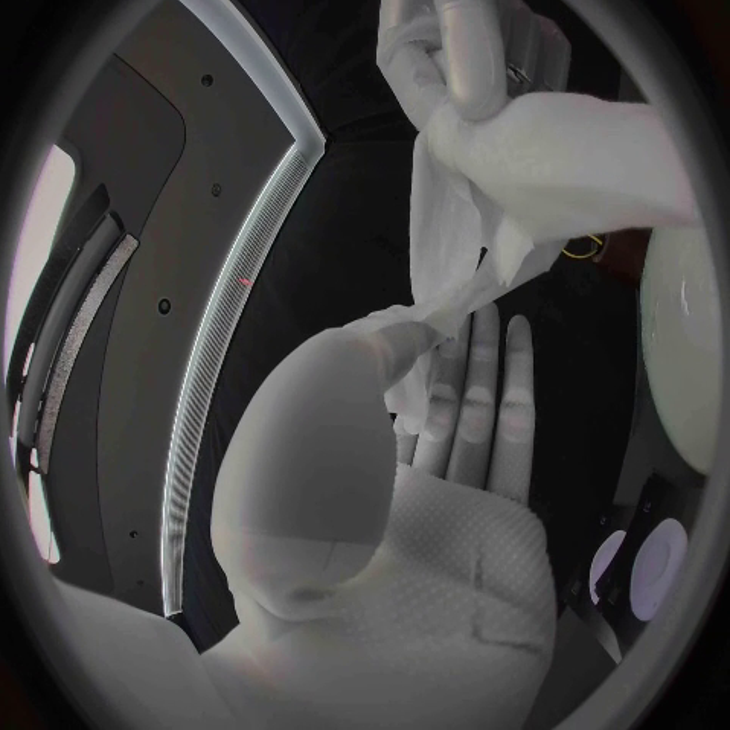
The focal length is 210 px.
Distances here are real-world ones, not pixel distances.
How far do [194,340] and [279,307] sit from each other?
0.526 meters

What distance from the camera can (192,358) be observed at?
2.954ft

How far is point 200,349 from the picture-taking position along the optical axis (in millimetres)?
927

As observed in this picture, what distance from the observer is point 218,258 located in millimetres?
915

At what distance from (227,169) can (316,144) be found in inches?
26.27

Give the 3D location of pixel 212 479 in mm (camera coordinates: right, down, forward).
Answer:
(-842, 505, 896)

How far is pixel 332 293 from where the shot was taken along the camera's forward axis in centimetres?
83.9

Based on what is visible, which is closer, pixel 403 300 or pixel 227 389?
pixel 403 300

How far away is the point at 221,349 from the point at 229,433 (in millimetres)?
397

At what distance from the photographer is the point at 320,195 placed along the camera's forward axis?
3.453 feet

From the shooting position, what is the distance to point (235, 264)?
988mm

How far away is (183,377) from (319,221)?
1.009 metres

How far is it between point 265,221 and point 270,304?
465 millimetres

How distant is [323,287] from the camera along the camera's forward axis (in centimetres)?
86.7

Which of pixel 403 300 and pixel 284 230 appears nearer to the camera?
pixel 403 300

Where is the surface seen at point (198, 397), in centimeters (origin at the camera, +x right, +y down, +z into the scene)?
(-95.3, 14.7, 95.8)

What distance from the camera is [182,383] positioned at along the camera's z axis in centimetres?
87.5

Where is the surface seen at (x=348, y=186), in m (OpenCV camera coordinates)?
(-0.094, -0.789, 0.980)

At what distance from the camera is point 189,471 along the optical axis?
0.944 metres

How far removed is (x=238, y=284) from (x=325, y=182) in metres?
0.721
